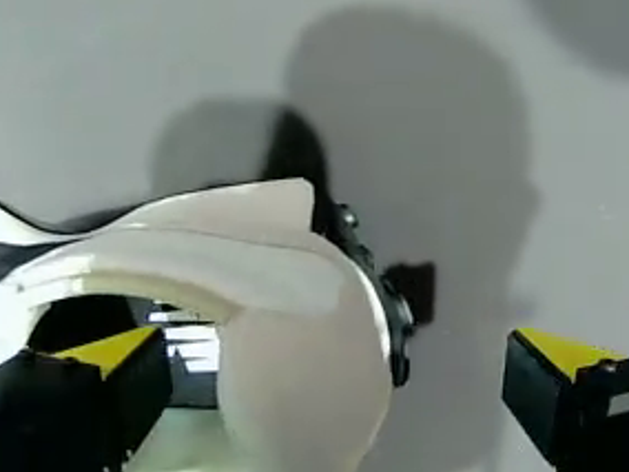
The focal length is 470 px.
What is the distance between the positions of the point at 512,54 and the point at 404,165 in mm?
68

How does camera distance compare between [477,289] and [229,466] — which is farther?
[477,289]

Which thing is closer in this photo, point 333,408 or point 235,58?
point 333,408

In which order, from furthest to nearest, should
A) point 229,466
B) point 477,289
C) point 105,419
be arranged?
point 477,289
point 229,466
point 105,419

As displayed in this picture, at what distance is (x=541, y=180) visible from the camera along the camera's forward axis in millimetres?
187

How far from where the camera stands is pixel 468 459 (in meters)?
0.22

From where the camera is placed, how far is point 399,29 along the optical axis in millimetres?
174

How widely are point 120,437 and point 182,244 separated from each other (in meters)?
0.05

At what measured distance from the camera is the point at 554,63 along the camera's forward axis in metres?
0.18

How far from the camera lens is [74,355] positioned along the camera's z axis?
8.3 centimetres

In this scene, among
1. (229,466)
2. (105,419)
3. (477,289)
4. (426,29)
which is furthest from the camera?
(477,289)

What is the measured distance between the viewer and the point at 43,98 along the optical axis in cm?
17.9

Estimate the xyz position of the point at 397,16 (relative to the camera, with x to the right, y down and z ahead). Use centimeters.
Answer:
(3.3, -8.8, 17.3)

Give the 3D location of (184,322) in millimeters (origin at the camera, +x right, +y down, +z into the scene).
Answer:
(-46, 31, 161)

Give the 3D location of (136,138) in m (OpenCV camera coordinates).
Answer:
(-0.075, -0.038, 0.184)

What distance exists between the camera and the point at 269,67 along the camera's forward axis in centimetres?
17.8

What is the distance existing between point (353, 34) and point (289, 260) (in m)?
0.10

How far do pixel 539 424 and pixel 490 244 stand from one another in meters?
0.12

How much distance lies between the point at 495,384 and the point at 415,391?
0.04m

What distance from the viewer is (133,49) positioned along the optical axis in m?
0.18

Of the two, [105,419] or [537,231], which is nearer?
[105,419]

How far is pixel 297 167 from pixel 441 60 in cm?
7.3

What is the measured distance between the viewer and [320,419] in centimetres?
7.9
